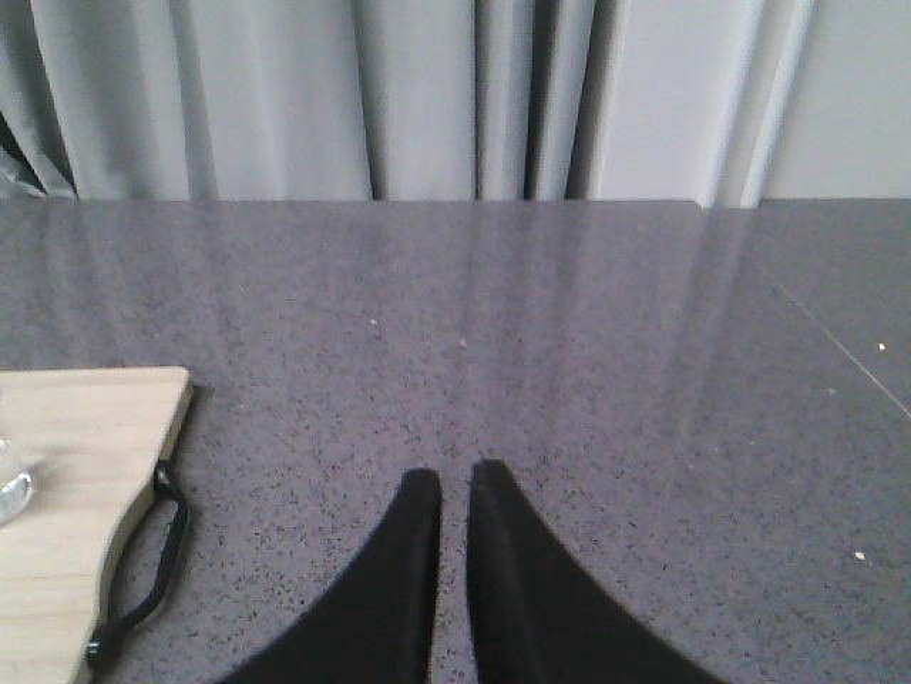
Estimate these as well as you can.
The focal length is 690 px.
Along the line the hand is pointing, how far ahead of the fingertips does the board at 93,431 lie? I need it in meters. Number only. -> 0.248
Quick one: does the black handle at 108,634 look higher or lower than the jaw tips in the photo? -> lower
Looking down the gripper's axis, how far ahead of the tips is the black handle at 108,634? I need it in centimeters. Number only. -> 13.2
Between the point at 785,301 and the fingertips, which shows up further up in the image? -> the point at 785,301
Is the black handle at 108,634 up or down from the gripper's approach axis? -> down
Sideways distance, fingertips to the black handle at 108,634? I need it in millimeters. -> 145 left
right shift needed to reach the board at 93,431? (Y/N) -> N
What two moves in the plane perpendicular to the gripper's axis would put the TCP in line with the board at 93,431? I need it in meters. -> 0.201 left, 0.119 down
